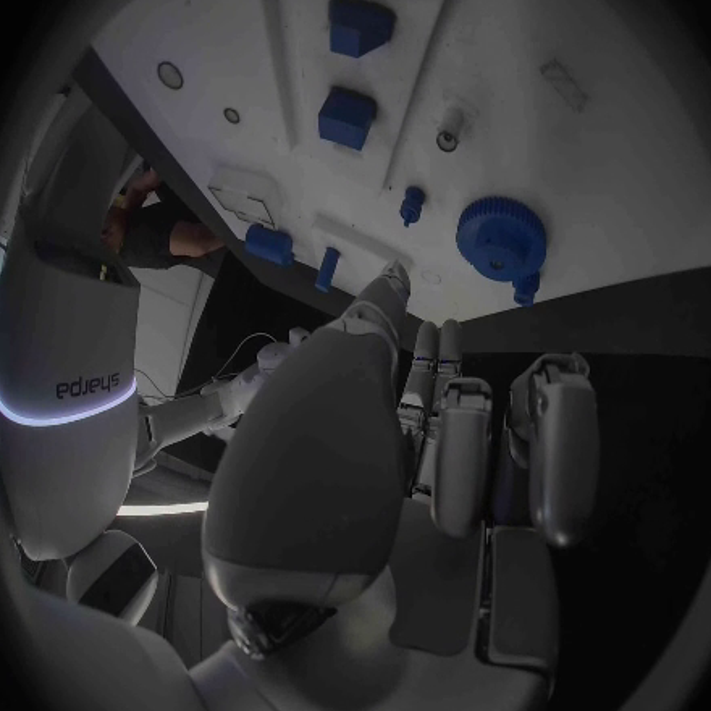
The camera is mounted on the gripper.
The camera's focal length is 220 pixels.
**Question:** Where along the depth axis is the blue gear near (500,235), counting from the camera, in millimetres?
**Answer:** 96 mm

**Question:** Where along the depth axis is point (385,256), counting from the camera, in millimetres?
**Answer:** 184 mm

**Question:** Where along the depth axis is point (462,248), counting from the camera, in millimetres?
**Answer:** 122 mm

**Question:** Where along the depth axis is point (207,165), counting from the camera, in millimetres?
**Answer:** 156 mm

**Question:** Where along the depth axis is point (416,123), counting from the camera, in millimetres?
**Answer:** 79 mm

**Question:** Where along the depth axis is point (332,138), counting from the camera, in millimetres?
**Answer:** 79 mm

